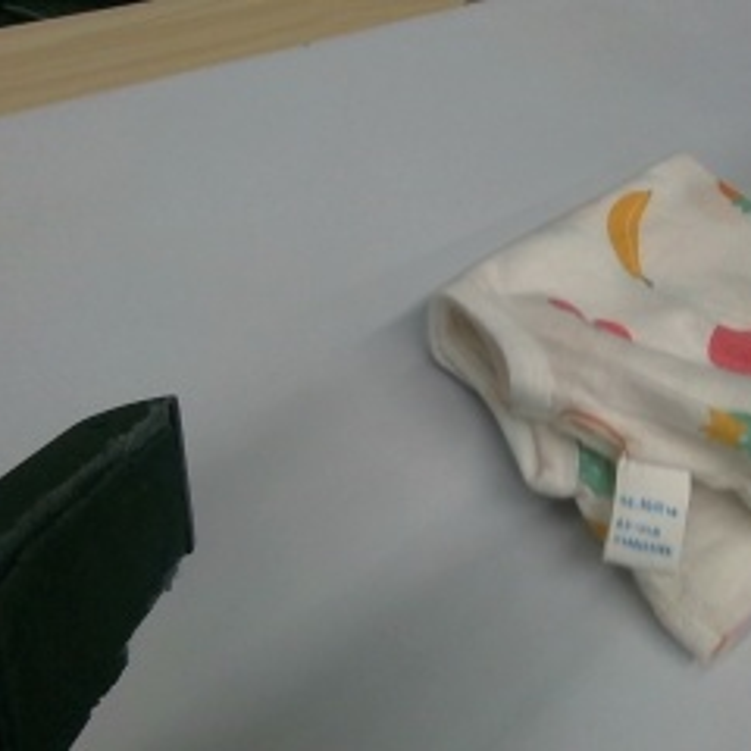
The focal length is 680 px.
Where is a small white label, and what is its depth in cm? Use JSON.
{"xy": [652, 502], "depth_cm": 18.3}
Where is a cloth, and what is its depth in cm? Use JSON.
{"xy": [577, 333], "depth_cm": 19.9}
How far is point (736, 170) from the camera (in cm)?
32.0
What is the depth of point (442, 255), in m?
0.253
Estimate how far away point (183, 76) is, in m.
0.288
